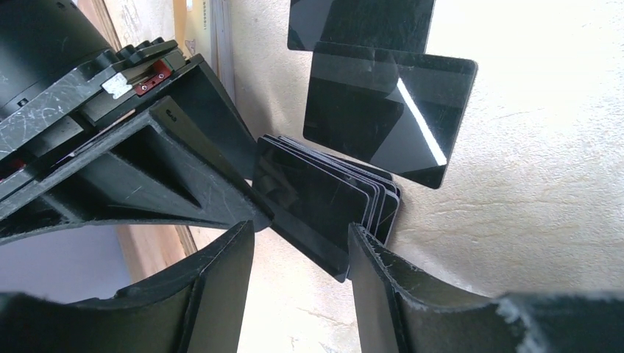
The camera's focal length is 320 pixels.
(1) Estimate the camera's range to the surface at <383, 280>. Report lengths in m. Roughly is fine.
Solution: about 0.08m
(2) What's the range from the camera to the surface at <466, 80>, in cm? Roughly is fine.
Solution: about 12cm
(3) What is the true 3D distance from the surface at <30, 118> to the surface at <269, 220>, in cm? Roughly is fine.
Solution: about 10cm
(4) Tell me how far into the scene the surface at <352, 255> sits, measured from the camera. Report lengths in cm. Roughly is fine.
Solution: about 13cm
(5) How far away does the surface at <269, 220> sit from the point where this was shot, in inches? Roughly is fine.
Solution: about 6in
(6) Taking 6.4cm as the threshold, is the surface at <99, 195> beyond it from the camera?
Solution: yes
